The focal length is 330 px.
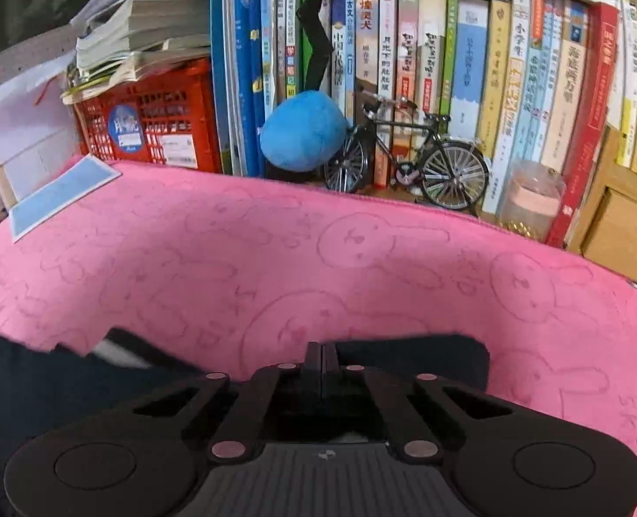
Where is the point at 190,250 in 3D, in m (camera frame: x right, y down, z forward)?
(-0.099, -0.007, 0.241)

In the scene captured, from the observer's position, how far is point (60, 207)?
32.5 cm

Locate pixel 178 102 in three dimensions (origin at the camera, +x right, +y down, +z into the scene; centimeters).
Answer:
(-15.2, -17.2, 30.5)

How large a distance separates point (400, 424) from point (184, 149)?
1.209 feet

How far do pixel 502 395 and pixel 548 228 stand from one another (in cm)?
16.7

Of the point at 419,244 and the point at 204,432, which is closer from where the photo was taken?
the point at 204,432

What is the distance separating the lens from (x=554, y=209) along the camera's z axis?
0.219 metres

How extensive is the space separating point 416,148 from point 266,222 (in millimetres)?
151

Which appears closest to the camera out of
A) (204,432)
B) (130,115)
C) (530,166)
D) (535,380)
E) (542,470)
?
(542,470)

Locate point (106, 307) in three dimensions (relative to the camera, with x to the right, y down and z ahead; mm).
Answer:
(-150, 32, 196)

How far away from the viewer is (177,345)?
174 millimetres

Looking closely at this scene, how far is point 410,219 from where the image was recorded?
26.6 centimetres

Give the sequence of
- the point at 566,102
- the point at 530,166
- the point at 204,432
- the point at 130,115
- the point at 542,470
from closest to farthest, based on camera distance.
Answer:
1. the point at 542,470
2. the point at 204,432
3. the point at 566,102
4. the point at 530,166
5. the point at 130,115

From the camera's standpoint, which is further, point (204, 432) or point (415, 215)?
point (415, 215)

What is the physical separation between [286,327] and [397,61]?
23.7 cm

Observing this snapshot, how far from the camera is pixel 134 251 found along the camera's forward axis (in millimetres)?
243

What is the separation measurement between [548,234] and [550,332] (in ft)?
0.351

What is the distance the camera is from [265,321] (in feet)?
0.616

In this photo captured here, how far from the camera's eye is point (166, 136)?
0.344m

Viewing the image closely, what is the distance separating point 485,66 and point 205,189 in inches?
11.25

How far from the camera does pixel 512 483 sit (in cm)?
4.0

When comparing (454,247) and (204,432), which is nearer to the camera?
(204,432)

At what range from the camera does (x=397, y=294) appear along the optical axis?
202mm
